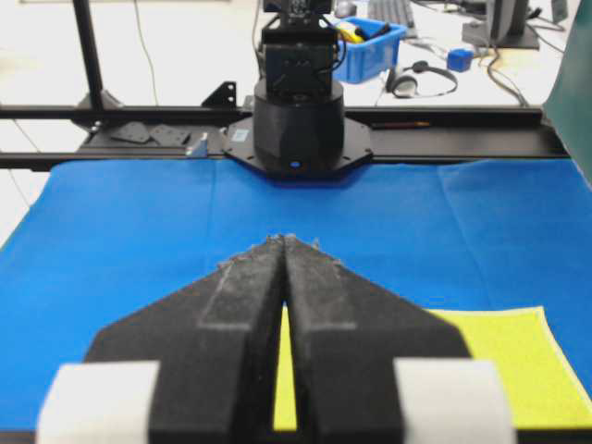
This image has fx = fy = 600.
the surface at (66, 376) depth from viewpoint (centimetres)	8
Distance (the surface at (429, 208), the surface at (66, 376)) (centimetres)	69
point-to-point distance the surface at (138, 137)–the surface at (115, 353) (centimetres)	88
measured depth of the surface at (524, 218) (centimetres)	72
